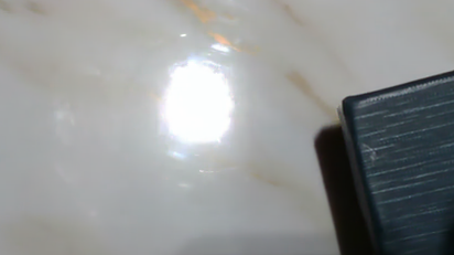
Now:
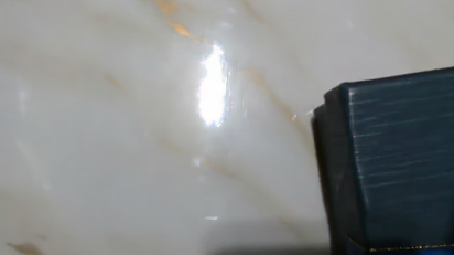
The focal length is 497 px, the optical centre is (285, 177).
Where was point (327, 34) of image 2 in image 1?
[365, 30]
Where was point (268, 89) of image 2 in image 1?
[309, 91]
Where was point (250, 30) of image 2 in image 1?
[286, 31]
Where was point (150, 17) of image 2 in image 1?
[182, 24]
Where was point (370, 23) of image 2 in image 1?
[407, 15]
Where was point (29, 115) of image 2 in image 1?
[63, 137]
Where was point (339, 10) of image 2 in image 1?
[375, 4]
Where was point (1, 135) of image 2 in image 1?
[35, 160]
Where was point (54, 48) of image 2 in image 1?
[85, 64]
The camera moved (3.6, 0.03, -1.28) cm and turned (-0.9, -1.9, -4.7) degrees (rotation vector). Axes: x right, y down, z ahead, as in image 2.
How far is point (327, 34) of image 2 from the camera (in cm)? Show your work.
Match in image 1: (365, 30)
Lens distortion: small
Without the rotation = (365, 30) rotated by (0.9, 1.9, 4.7) degrees = (395, 28)
Parallax in x = 395 − 327 = 68 px
Pixels from centre = 395 − 285 = 110 px
Depth = (focal length × move right − pixels from centre × move ahead) ÷ parallax = (497 × 3.6 − 110 × (-1.28)) ÷ 68 = (1789.2 − (-140.8)) ÷ 68 = 1930 ÷ 68 = 28.4 cm
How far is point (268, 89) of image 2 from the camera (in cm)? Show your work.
Match in image 1: (309, 91)
Lens distortion: small
Without the rotation = (309, 91) rotated by (0.9, 1.9, 4.7) degrees = (333, 86)
Parallax in x = 333 − 268 = 65 px
Pixels from centre = 333 − 285 = 48 px
Depth = (focal length × move right − pixels from centre × move ahead) ÷ parallax = (497 × 3.6 − 48 × (-1.28)) ÷ 65 = (1789.2 − (-61.44)) ÷ 65 = 1850.64 ÷ 65 = 28.5 cm
